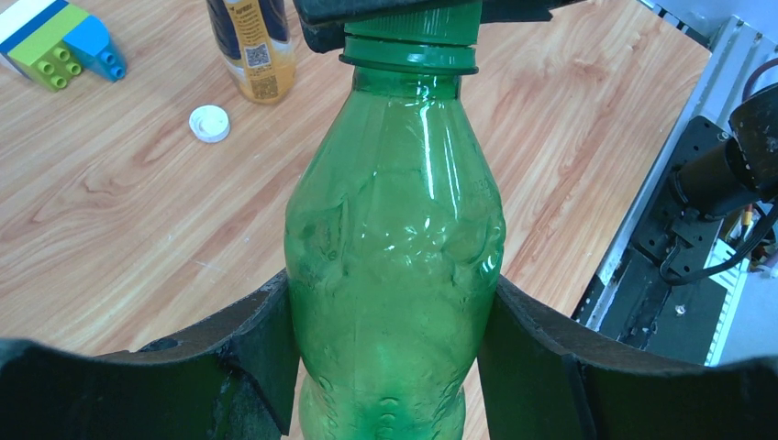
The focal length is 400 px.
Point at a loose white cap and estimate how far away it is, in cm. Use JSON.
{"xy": [209, 123], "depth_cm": 32.9}
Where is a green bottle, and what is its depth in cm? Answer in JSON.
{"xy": [394, 257], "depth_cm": 9.1}
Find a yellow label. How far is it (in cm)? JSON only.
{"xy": [252, 46], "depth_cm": 28.7}
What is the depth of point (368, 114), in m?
0.093
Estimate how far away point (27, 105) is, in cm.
31.5
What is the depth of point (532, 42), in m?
0.446
